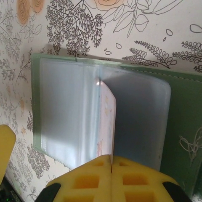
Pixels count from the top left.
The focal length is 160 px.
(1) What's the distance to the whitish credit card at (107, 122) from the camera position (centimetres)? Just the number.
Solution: 11.4
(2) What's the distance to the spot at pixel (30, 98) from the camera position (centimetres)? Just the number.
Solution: 22.7
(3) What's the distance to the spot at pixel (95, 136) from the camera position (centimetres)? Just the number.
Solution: 13.8
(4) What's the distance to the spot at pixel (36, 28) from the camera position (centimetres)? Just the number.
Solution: 18.8
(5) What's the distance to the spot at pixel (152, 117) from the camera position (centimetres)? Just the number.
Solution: 9.5
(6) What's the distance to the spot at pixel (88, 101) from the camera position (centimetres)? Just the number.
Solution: 13.8
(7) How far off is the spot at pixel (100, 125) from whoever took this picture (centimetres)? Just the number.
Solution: 13.2
